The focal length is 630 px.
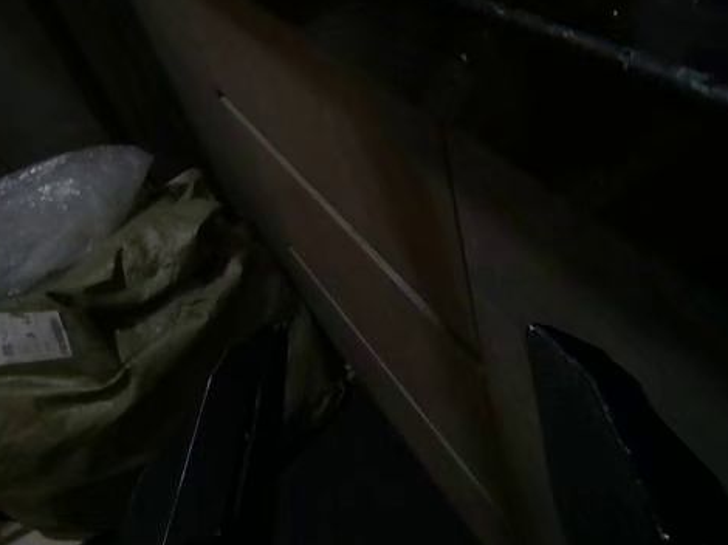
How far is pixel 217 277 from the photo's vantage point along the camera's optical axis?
880 millimetres

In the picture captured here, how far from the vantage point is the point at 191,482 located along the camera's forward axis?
0.240ft

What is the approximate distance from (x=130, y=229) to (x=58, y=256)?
116mm

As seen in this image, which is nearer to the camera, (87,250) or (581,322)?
(581,322)

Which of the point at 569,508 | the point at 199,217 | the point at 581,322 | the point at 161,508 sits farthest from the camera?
the point at 199,217

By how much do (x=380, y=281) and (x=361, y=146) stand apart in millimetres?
165

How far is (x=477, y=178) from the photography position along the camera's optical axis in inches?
9.19

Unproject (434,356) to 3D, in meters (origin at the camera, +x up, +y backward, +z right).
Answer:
(-0.062, -0.474, 0.053)

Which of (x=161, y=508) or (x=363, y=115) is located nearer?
(x=161, y=508)

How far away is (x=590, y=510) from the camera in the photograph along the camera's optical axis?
0.284ft

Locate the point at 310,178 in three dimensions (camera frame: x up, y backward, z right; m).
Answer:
(0.077, -0.510, -0.043)

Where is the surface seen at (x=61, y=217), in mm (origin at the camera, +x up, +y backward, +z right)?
(80, -890, -434)

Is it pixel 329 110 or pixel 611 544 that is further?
pixel 329 110

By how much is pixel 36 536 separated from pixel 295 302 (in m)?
0.553

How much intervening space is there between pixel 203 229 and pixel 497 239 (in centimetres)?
68.7

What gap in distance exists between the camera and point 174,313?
841 millimetres

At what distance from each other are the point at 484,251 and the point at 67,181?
0.804 metres

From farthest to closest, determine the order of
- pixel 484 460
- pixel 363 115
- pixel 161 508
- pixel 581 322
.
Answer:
pixel 484 460 → pixel 363 115 → pixel 581 322 → pixel 161 508

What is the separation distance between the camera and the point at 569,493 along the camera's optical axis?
94mm

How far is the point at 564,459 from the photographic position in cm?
9.7

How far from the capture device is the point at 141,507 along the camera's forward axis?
0.072m

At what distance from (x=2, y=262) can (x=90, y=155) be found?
20.3 cm

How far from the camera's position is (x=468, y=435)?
523 millimetres
